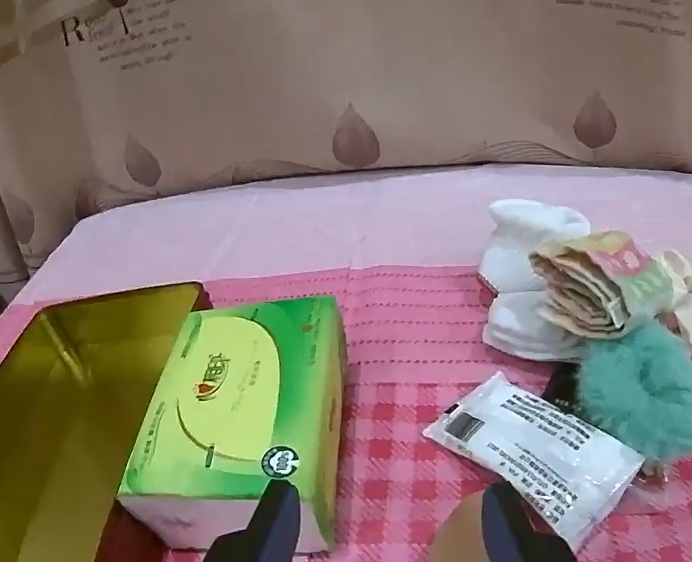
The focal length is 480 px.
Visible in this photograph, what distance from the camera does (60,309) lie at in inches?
14.29

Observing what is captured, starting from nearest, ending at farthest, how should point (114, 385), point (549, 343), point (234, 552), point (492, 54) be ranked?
point (234, 552), point (549, 343), point (114, 385), point (492, 54)

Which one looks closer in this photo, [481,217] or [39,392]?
[39,392]

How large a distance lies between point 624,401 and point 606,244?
125 mm

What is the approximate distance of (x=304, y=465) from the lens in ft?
0.61

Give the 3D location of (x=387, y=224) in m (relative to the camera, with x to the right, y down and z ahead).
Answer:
(0.039, -0.054, 0.461)

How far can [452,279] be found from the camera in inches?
14.76

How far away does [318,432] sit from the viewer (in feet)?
0.66

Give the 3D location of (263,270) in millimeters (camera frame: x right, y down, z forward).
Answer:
(-75, -11, 431)

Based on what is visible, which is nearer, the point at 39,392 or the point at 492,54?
the point at 39,392

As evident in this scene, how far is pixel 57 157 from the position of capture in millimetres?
604

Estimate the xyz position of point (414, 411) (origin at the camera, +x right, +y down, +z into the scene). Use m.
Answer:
(0.040, 0.077, 0.274)

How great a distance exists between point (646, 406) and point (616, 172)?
411 millimetres

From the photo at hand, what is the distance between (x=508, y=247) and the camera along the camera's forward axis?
0.32 m

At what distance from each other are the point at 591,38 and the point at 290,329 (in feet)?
1.44

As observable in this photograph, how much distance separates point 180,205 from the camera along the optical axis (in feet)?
1.96

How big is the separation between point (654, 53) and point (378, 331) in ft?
1.37

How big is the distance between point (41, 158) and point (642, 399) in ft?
2.42

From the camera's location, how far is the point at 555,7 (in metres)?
0.41

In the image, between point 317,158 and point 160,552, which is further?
point 317,158

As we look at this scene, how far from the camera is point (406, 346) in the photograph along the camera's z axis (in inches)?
12.58

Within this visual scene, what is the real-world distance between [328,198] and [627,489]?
41.9cm

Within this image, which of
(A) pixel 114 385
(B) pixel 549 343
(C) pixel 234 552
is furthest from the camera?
(A) pixel 114 385
